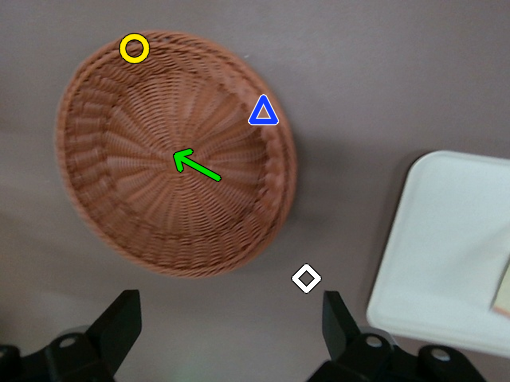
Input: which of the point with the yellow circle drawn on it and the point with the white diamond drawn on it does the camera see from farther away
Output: point with the white diamond drawn on it
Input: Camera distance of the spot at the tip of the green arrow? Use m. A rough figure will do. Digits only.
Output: 0.40
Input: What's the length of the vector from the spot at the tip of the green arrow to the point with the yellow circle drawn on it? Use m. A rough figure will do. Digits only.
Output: 0.13
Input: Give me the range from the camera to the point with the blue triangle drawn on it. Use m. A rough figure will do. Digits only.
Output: 0.34
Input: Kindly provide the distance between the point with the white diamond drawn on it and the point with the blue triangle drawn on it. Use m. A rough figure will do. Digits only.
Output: 0.25
